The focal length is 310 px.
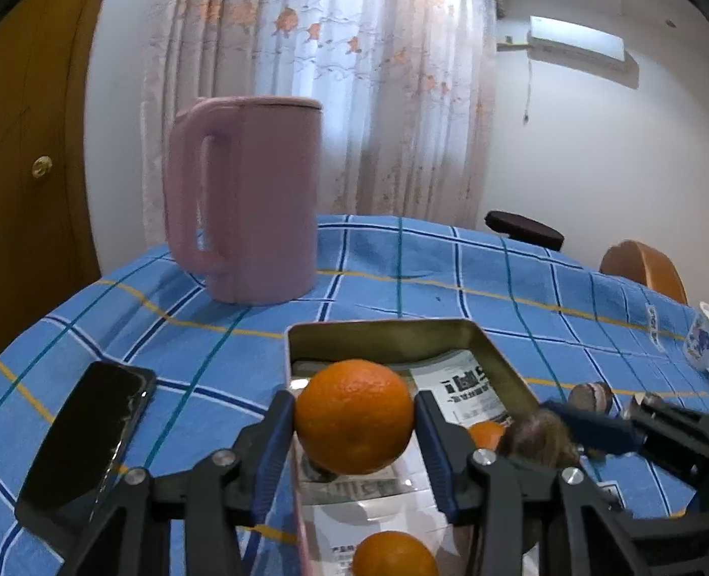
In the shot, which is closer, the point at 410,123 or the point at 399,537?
the point at 399,537

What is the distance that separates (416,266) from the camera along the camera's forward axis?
39.6cm

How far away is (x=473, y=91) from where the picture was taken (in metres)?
1.759

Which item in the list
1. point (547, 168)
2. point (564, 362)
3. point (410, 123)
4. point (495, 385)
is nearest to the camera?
point (495, 385)

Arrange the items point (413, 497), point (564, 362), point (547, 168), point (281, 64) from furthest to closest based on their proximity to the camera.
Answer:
point (547, 168) → point (281, 64) → point (564, 362) → point (413, 497)

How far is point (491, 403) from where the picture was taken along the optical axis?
0.203 m

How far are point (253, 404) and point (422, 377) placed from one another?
13.1 centimetres

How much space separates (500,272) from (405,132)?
1.220 m

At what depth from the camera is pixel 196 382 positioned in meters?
0.200

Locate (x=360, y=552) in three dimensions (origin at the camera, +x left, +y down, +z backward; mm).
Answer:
(-3, 109, -94)

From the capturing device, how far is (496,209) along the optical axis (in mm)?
2363

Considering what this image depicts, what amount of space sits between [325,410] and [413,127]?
5.254 ft

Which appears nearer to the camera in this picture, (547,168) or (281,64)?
(281,64)

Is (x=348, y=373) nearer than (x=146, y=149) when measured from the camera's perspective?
Yes

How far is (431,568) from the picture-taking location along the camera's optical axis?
8.4cm

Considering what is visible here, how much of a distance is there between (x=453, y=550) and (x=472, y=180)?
8.121 feet

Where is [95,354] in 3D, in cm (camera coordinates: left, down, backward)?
(22.5, 5.0, -19.3)

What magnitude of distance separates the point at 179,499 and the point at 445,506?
70 mm

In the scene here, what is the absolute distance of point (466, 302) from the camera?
1.170ft

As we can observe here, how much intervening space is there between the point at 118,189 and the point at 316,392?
2.822ft

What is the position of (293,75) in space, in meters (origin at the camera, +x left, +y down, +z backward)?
(0.195, -0.707, -0.829)

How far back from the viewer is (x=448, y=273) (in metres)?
0.391

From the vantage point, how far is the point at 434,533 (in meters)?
0.119
